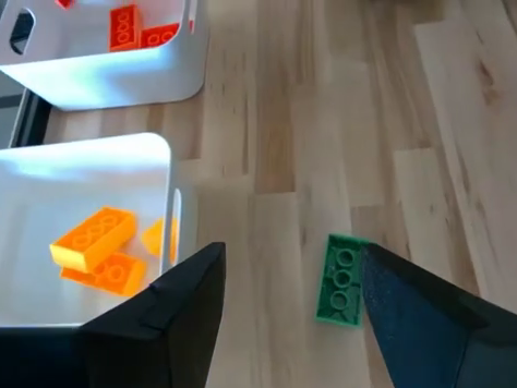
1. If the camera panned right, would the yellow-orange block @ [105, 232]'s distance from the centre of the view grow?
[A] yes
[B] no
[A] yes
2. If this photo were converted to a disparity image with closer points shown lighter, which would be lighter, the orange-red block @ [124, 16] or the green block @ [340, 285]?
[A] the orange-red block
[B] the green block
[B] the green block
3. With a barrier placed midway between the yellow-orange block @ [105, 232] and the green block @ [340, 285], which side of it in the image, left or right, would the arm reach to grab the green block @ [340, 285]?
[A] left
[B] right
[B] right
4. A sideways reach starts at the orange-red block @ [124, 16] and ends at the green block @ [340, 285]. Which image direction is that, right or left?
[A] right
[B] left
[A] right
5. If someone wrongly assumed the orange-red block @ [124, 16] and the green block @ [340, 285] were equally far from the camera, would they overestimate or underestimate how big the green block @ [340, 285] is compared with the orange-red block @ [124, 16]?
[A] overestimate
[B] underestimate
[A] overestimate
